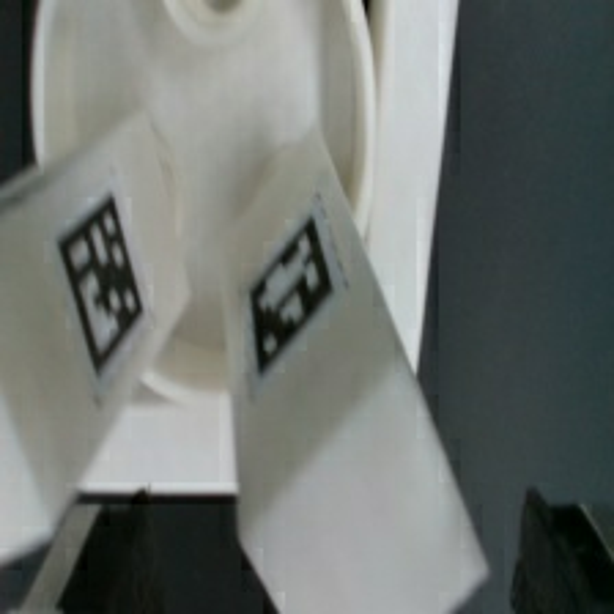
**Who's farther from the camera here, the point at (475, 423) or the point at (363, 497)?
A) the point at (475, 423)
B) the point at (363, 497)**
A

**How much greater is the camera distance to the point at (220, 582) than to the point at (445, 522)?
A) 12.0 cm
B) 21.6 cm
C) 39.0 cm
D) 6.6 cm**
A

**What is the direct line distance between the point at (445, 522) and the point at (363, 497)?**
1.6 cm

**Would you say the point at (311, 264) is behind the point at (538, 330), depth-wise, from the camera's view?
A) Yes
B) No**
B

